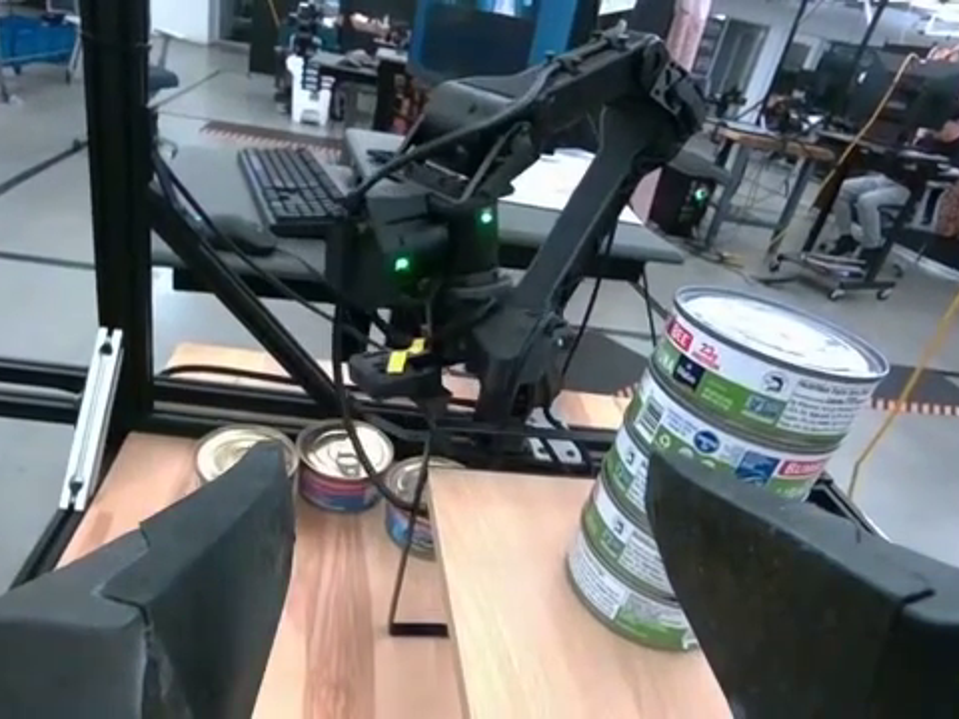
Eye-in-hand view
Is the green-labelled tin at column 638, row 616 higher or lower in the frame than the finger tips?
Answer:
lower
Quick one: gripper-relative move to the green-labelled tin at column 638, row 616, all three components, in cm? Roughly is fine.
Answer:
right by 9cm, then down by 16cm, then forward by 15cm
